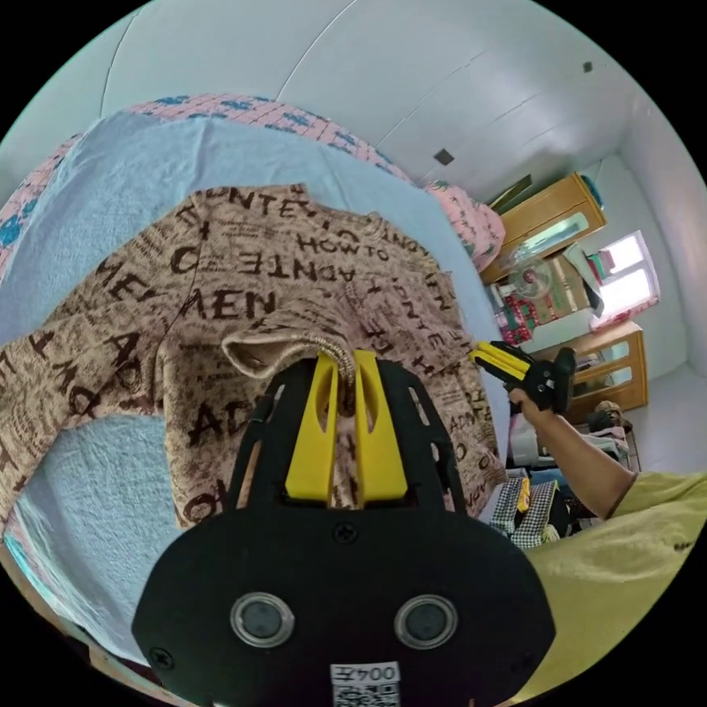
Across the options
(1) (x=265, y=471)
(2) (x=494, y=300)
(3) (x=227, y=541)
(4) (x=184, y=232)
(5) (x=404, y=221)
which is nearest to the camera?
(3) (x=227, y=541)

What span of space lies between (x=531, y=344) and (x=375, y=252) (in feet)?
14.176

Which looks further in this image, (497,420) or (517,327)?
(517,327)

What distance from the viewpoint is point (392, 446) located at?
0.074 meters

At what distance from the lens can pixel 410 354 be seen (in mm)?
485

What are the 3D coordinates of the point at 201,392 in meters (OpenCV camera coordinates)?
(-0.170, 0.044, 0.217)

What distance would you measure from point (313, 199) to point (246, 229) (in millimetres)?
233

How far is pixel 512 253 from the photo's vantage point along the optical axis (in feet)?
9.483

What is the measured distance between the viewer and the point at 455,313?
0.634m

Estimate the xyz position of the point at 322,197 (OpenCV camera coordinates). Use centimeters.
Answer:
(-7.5, -39.2, 49.1)

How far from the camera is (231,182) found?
346mm

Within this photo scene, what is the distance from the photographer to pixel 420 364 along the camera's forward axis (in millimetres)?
492

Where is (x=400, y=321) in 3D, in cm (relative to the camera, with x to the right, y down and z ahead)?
(10.6, -7.2, 49.9)

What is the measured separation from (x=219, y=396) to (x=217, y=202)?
0.318m

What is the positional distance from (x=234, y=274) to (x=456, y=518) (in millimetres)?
356

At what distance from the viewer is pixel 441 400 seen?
20.37 inches

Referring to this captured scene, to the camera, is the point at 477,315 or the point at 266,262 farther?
the point at 477,315

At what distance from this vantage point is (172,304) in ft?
0.712

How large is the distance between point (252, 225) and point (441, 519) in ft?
1.426

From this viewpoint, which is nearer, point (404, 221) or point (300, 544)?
point (300, 544)

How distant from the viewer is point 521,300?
2.960m

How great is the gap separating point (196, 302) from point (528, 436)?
10.997 feet

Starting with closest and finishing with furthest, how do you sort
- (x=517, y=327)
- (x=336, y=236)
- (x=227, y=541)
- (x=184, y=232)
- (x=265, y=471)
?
(x=227, y=541), (x=265, y=471), (x=184, y=232), (x=336, y=236), (x=517, y=327)
